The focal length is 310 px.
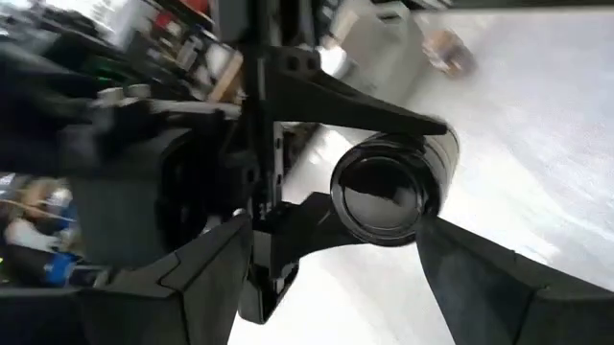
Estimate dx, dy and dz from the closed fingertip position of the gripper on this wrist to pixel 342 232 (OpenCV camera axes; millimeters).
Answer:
(6, 9, 43)

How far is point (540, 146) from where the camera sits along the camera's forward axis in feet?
0.94

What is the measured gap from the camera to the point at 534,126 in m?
0.30

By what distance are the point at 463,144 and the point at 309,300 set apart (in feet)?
0.93

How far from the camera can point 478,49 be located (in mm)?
392

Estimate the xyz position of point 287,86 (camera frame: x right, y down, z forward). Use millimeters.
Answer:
(-9, -38, 132)

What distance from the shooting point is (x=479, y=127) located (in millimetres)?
343

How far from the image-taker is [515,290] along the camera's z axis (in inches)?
2.45

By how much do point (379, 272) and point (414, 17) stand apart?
42.6cm

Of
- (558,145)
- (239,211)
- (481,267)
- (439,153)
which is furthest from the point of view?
(558,145)

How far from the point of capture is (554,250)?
245mm

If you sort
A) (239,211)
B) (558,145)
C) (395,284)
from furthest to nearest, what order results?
(395,284), (558,145), (239,211)

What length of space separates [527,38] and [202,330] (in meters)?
0.43

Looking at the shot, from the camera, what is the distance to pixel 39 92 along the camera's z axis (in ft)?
0.43

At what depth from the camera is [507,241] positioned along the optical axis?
10.77 inches

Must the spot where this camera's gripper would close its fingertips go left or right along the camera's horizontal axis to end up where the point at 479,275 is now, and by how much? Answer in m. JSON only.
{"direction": "right", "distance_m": 0.030}

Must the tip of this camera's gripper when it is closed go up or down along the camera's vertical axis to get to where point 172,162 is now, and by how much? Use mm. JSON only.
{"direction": "up", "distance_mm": 24}

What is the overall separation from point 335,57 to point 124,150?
38.3 centimetres

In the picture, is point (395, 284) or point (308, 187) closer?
point (395, 284)

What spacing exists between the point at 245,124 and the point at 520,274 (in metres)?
0.12

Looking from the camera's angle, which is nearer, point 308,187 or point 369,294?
point 369,294

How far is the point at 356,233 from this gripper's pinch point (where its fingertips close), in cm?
2.4

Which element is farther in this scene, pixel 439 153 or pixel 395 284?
pixel 395 284

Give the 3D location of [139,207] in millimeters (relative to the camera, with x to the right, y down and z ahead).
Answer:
(-60, 11, 110)

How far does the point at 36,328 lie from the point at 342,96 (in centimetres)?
11.7

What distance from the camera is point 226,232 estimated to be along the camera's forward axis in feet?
0.28

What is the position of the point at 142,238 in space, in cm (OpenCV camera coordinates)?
(-6.1, 2.3, 11.3)
